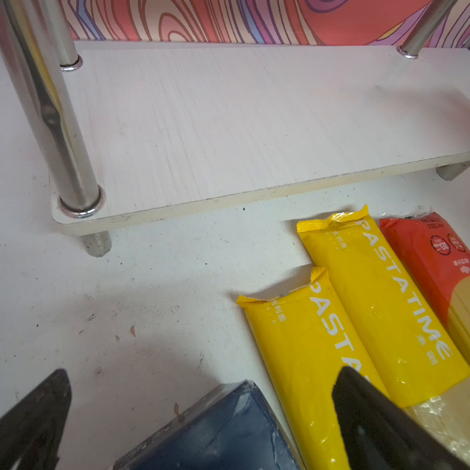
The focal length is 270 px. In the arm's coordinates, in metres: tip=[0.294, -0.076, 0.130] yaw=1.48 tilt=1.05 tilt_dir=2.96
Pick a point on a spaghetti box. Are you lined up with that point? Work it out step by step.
Spaghetti box: at (225, 438)
Going straight down, the gripper lands at: (173, 405)
Gap right in the image ≈ 0.021 m
Gap up in the image ≈ -0.016 m
Image right, in the arm's axes = (cos(yaw), sin(yaw)) = (cos(1.48), sin(1.48)) = (0.091, 0.996)
Image up, in the arm's axes = (-sin(yaw), cos(yaw)) = (-0.996, 0.091)
Move = gap right · image right + gap up · image up = 0.021 · (0.091, 0.996) + (-0.016) · (-0.996, 0.091) = (0.018, 0.019) m
Goal = tip + move = (0.294, -0.076) + (0.018, 0.019) = (0.312, -0.057) m
Distance to move = √(0.018² + 0.019²) = 0.026 m
Lined up (within 0.02 m)? 0.026 ≥ 0.02, so no
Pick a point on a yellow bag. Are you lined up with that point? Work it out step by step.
Yellow bag: at (307, 340)
Going straight down, the gripper lands at: (173, 405)
Gap right in the image ≈ 0.099 m
Gap up in the image ≈ 0.037 m
Image right, in the arm's axes = (cos(yaw), sin(yaw)) = (cos(1.48), sin(1.48)) = (0.091, 0.996)
Image up, in the arm's axes = (-sin(yaw), cos(yaw)) = (-0.996, 0.091)
Move = gap right · image right + gap up · image up = 0.099 · (0.091, 0.996) + 0.037 · (-0.996, 0.091) = (-0.028, 0.102) m
Goal = tip + move = (0.294, -0.076) + (-0.028, 0.102) = (0.266, 0.026) m
Distance to move = √((-0.028)² + 0.102²) = 0.106 m
Lined up (within 0.02 m)? 0.106 ≥ 0.02, so no
